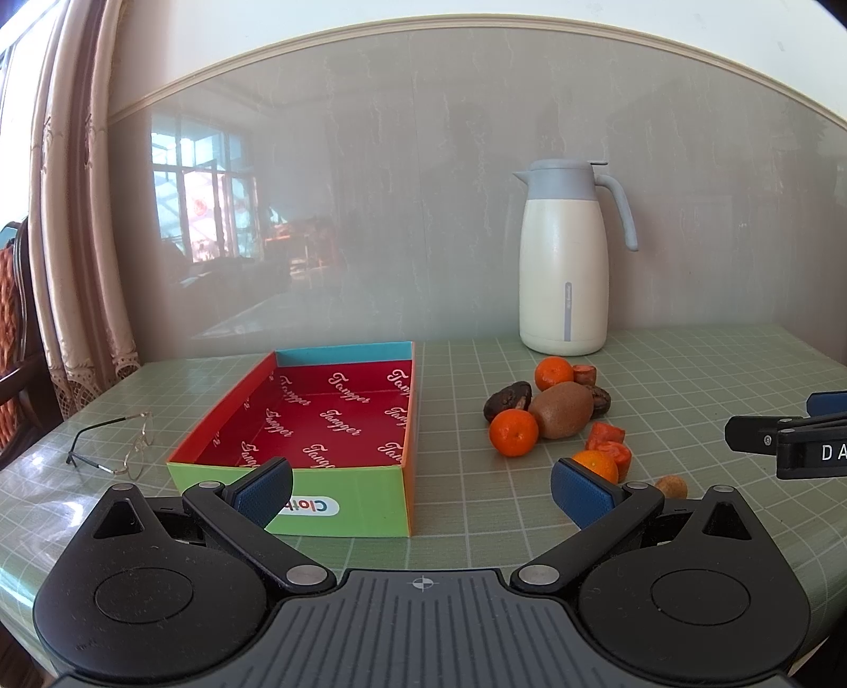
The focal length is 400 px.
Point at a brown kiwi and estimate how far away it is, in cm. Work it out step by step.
Position in the image: (562, 409)
Edges: (552, 385), (575, 434)
Apparent size = sqrt((575 - 552)**2 + (434 - 385)**2) = 54 px
Real size ~ 4.5 cm
Distance = focal length * real size / apparent size = 400 * 4.5 / 54 = 33.3 cm
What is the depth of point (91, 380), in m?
0.548
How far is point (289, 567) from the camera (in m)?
0.062
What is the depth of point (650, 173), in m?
0.513
